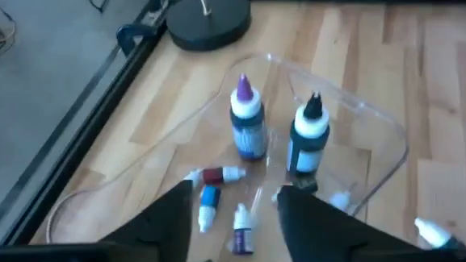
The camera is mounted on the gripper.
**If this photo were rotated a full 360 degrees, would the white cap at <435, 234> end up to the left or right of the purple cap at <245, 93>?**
Right.

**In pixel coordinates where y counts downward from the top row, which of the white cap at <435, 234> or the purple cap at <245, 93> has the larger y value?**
The white cap.

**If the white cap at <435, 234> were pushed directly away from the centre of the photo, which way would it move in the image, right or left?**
Right.

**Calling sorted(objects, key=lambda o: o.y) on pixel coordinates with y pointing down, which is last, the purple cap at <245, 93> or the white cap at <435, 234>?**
The white cap.

